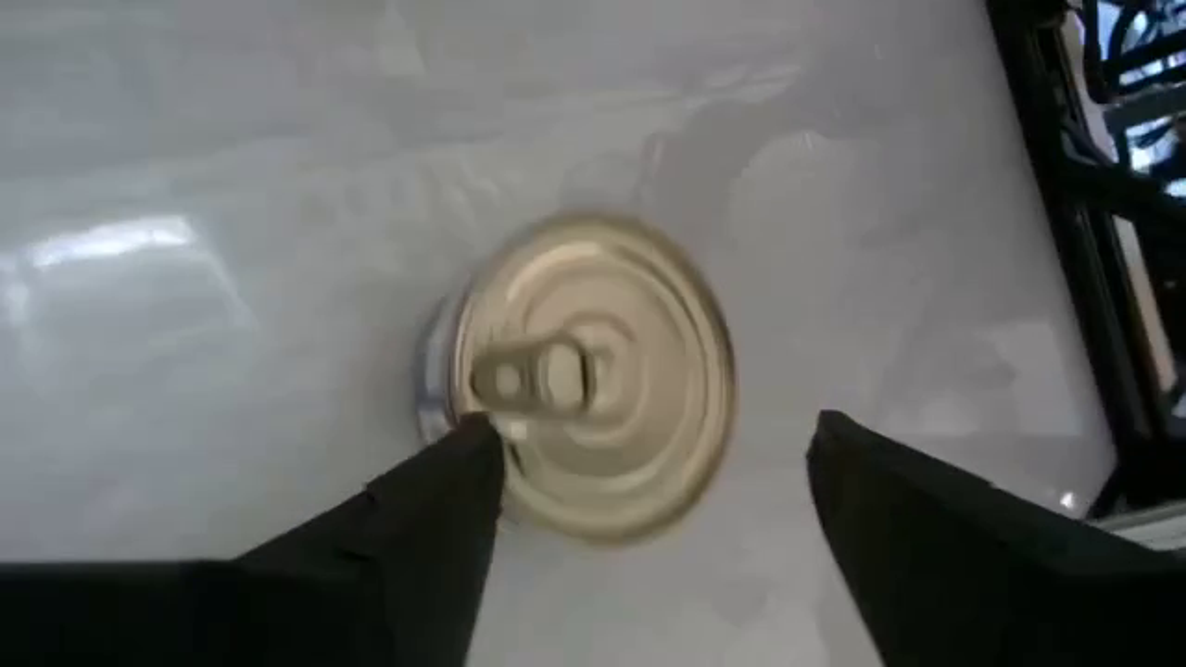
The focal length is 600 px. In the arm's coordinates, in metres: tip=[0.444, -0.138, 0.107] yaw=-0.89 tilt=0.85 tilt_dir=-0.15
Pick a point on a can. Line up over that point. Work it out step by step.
Can: at (575, 343)
Going straight down, the gripper lands at: (527, 445)
Gap right in the image ≈ 0.011 m
Gap up in the image ≈ 0.025 m
Image right, in the arm's axes = (cos(yaw), sin(yaw)) = (cos(-0.89), sin(-0.89)) = (0.629, -0.777)
Image up, in the arm's axes = (-sin(yaw), cos(yaw)) = (0.777, 0.629)
Move = gap right * image right + gap up * image up = 0.011 * (0.629, -0.777) + 0.025 * (0.777, 0.629) = (0.026, 0.007) m
Goal = tip + move = (0.444, -0.138) + (0.026, 0.007) = (0.470, -0.131) m
Distance to move = sqrt(0.026^2 + 0.007^2) = 0.027 m
Lined up already (within 0.02 m)? 0.027 >= 0.02, so no
